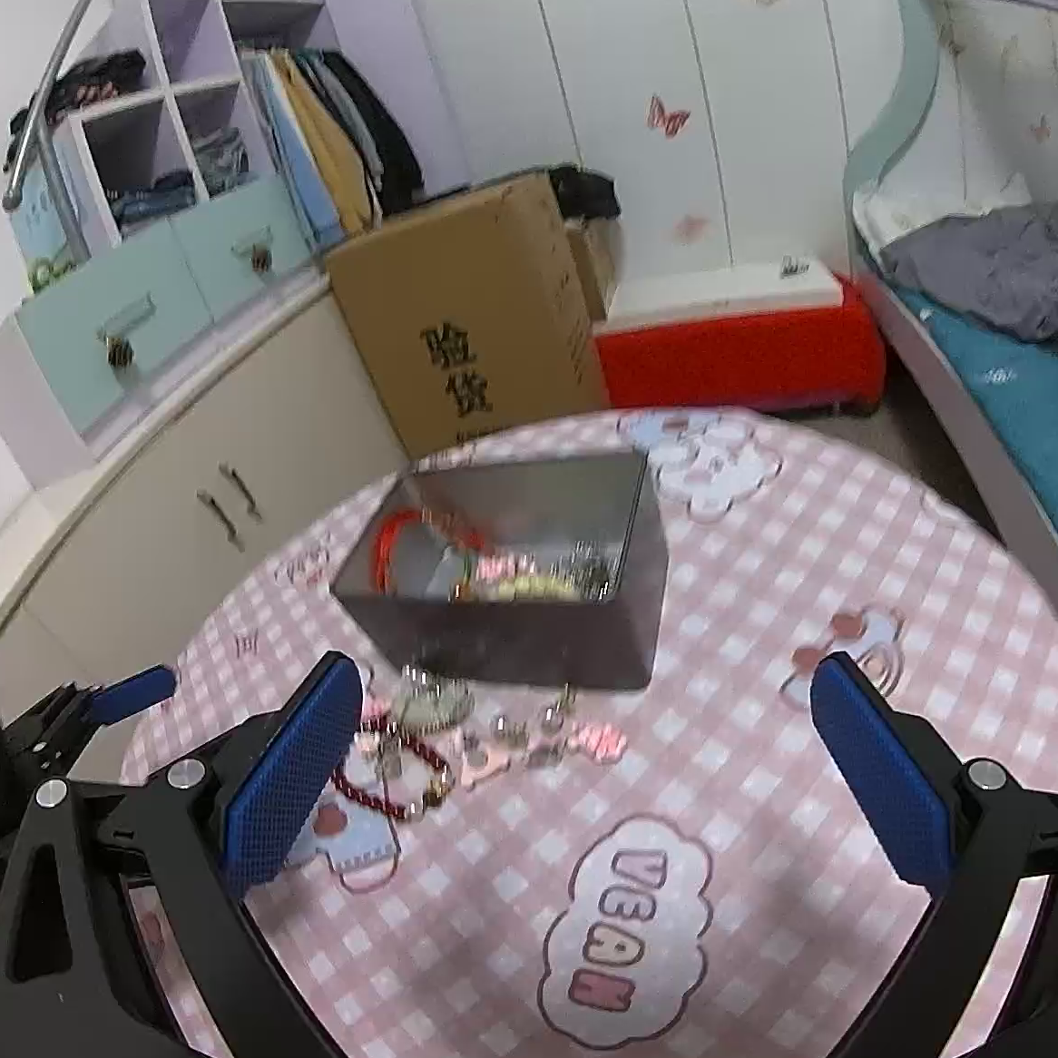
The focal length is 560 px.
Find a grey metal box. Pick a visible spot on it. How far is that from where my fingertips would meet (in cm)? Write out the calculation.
Where the fingertips would meet: pixel (589, 655), depth ≈ 12.9 cm
Grey metal box: pixel (548, 504), depth ≈ 30.1 cm
Forward = object depth - fingertip depth = 30.1 - 12.9 = 17.2 cm
Right of the fingertips ≈ -2.0 cm
Down from the fingertips ≈ -3.4 cm
Total distance = sqrt(forward^2 + right^2 + down^2) = sqrt(17.2^2 + (-2.0)^2 + (-3.4)^2) = 17.6 cm
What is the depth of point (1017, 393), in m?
0.73
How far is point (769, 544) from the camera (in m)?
0.28
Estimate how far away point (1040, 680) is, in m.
0.18
